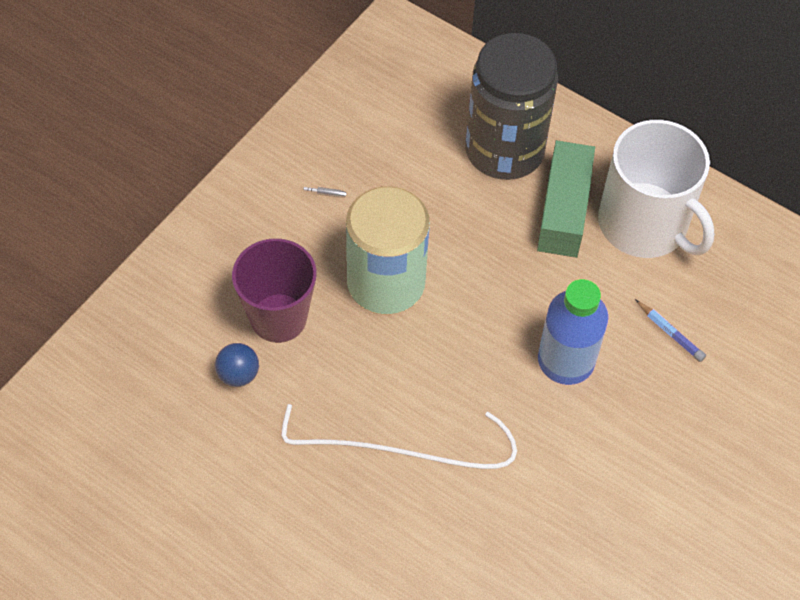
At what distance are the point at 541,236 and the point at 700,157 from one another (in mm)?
164

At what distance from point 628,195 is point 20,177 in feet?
4.523

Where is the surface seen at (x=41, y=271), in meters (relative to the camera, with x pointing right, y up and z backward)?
(-0.574, 0.046, -2.320)

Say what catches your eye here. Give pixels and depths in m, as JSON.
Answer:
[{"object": "can", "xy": [387, 249], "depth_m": 1.261}, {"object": "plug", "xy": [327, 191], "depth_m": 1.415}]

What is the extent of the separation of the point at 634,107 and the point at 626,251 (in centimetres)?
46.2

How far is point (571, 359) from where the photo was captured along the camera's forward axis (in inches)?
50.37

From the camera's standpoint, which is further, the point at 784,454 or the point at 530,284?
the point at 530,284

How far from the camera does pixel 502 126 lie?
1.358 m

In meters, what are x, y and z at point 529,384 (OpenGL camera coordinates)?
(0.118, -0.077, -1.321)

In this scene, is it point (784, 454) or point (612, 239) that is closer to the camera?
point (784, 454)

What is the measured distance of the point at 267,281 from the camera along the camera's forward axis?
134.0cm

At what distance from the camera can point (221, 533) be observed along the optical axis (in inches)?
48.87

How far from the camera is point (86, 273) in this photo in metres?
2.320

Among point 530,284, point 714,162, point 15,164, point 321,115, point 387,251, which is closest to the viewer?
point 387,251

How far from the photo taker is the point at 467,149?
1.436m

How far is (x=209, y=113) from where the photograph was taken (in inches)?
97.99

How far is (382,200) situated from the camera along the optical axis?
128.7 cm

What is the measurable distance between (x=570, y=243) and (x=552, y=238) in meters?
0.018
